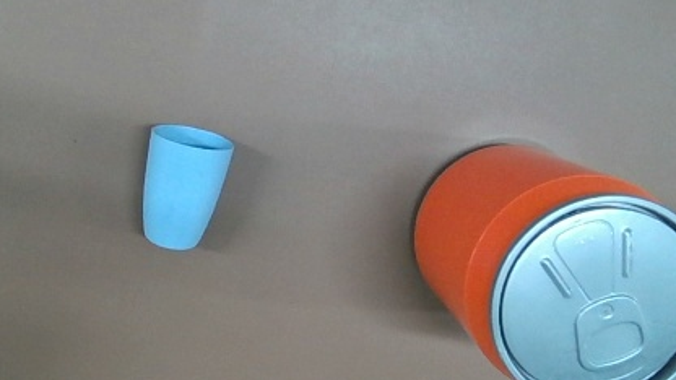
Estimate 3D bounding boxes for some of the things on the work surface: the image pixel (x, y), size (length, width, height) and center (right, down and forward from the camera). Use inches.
blue plastic cup: [187, 166], [4.4, 2.9, 2.7], [-5.8, -0.1, 23.3] in

